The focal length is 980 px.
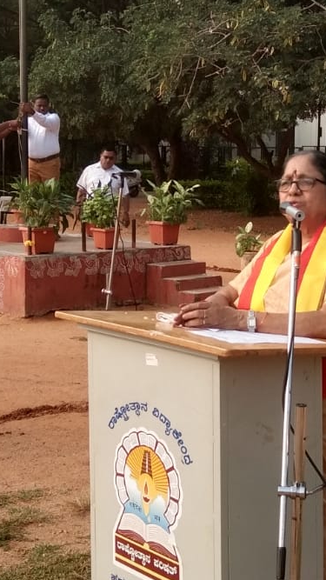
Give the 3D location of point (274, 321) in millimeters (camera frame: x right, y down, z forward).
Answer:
(310, 86, 2734)

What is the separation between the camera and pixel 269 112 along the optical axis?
17.9m

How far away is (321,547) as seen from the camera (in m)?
2.68

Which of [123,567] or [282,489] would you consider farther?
[123,567]

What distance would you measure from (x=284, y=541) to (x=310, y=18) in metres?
16.5

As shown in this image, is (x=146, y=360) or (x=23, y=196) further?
(x=23, y=196)

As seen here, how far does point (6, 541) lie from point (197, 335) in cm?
225

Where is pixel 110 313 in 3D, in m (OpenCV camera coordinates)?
(-0.15, 0.06, 2.77)

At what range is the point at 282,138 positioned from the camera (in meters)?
23.4

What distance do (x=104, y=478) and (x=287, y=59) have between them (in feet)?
51.2

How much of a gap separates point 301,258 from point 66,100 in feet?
60.5

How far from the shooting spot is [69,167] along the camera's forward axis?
28.2 meters

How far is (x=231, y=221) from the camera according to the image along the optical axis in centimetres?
2231

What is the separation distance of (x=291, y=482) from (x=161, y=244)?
9327 millimetres

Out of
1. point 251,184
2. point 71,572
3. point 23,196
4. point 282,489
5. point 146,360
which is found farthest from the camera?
point 251,184

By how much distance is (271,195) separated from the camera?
22897 millimetres

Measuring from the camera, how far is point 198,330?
259 cm

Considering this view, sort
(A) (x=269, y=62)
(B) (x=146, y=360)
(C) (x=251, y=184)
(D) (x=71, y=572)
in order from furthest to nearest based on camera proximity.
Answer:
(C) (x=251, y=184)
(A) (x=269, y=62)
(D) (x=71, y=572)
(B) (x=146, y=360)

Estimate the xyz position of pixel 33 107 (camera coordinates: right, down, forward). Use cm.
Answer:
(-160, -226, 1206)

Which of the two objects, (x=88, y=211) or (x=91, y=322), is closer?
(x=91, y=322)

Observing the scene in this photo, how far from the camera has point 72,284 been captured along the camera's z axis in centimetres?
1081

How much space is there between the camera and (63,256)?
10815 millimetres

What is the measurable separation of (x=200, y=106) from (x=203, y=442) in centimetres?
1688
